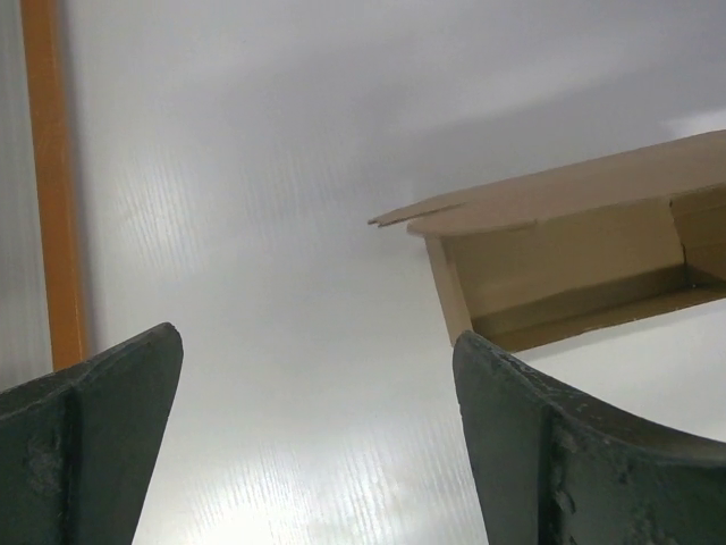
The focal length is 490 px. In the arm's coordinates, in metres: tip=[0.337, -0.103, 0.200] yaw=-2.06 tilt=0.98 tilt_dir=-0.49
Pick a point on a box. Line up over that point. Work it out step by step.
Box: at (593, 267)
Where the gripper would land: (324, 325)
Error right in the picture: about 0.186 m
Error up in the picture: about 0.042 m
Picture right, in the arm's axes = (cos(yaw), sin(yaw)) = (cos(-2.06), sin(-2.06)) = (-0.470, -0.883)
Picture up, in the arm's axes = (-sin(yaw), cos(yaw)) = (0.883, -0.470)
Move = error right * picture right + error up * picture up = 0.186 * (-0.470, -0.883) + 0.042 * (0.883, -0.470) = (-0.050, -0.184) m
New position = tip + move = (0.337, -0.103) + (-0.050, -0.184) = (0.287, -0.287) m
Distance to move = sqrt((-0.050)^2 + (-0.184)^2) = 0.191 m
Lined up to begin with (within 0.02 m)? 0.191 >= 0.02, so no
